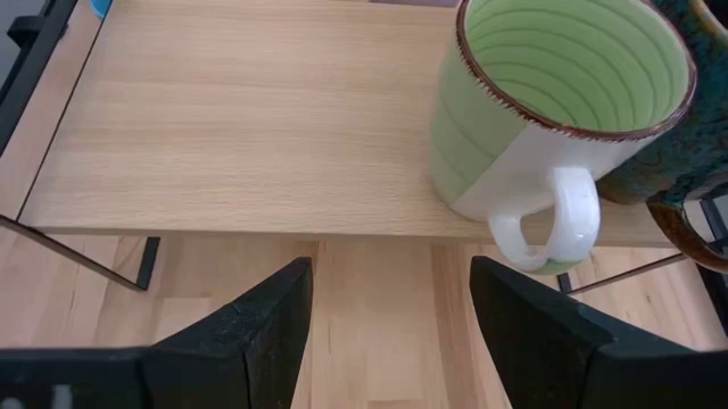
**Which side of the image centre has room free of the patterned mug located at <673, 174>, right or left?
(a) right (b) left**
(b)

**If a hook dragged the patterned mug located at <673, 174> horizontally until it reached the nearer side edge of the picture, would it move left or right?
(a) left (b) right**
(b)

**Suppose the image is mirrored top-to-bottom; is the light green mug located at <567, 86> then positioned lower in it than the patterned mug located at <673, 174>?
(a) no (b) yes**
(b)

